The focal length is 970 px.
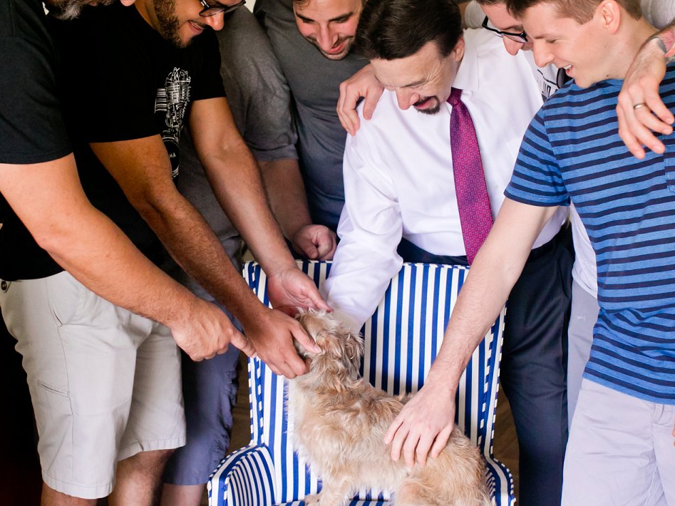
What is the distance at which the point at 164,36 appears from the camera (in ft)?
7.45

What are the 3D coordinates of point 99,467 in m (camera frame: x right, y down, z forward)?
(-0.57, 0.51, 2.34)

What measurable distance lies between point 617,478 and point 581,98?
0.77 m

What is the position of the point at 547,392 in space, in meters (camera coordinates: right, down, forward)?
(0.55, 0.37, 2.59)

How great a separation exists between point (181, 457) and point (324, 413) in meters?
0.84

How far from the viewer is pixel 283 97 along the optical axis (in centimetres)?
285

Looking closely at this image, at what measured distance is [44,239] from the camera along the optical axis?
1.75 meters

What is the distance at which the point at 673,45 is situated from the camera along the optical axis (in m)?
1.77

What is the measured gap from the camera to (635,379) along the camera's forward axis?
1936 mm

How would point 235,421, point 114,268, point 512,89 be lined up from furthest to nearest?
point 235,421 → point 512,89 → point 114,268

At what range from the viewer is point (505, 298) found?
85.6 inches

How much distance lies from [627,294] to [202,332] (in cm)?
86

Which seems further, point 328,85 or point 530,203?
point 328,85

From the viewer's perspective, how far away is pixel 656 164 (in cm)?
185

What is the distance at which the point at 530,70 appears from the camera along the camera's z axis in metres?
2.47

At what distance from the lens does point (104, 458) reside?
2347 mm

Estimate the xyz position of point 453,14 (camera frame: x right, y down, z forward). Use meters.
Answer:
(0.29, -0.59, 2.37)

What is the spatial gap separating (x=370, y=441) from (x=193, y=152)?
3.23 ft

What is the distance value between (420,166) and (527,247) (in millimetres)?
466

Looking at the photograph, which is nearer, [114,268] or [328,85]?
[114,268]

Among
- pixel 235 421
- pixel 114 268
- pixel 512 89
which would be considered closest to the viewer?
pixel 114 268

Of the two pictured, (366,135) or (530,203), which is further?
(366,135)

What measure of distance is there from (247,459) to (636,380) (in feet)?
3.08
